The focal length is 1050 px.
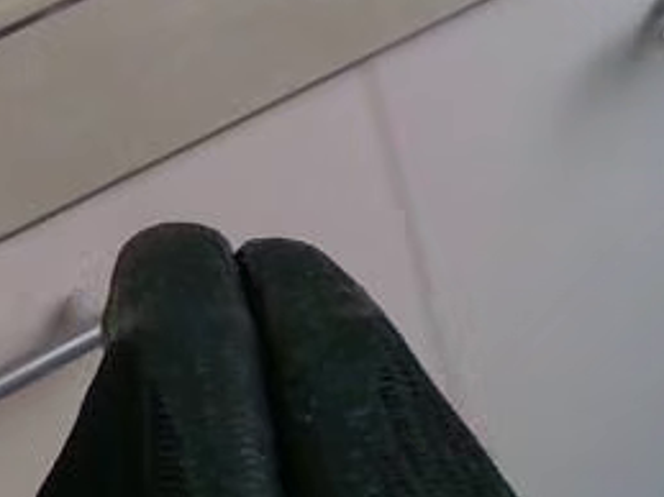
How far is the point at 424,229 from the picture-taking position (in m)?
0.456

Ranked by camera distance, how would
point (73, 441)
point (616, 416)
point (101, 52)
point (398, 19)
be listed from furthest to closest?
point (616, 416), point (398, 19), point (101, 52), point (73, 441)

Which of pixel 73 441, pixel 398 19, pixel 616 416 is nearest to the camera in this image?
pixel 73 441

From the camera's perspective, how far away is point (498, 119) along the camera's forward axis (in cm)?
44.9

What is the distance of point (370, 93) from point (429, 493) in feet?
1.160

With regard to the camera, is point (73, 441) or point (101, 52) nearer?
point (73, 441)

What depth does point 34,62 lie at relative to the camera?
333mm

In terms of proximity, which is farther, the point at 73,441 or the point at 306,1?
the point at 306,1

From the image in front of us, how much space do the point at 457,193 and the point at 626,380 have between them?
17.0cm

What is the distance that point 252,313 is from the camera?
82 mm

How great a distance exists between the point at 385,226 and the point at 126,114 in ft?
0.439

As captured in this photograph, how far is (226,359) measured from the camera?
0.237 ft

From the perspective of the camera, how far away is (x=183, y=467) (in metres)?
0.063

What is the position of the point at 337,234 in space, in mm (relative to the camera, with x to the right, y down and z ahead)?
(1, -6, 434)

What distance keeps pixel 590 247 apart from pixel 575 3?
123 mm

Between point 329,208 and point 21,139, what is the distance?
135mm

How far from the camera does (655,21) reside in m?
0.465

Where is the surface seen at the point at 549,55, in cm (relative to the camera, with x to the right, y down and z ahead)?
(8.9, -8.1, 44.7)

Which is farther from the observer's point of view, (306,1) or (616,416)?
(616,416)

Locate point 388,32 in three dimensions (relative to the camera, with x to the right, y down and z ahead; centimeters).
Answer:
(2.1, -8.2, 39.8)

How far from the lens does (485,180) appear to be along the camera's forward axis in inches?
18.16

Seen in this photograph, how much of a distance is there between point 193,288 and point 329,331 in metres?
0.011

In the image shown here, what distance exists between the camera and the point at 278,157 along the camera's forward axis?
0.402 meters
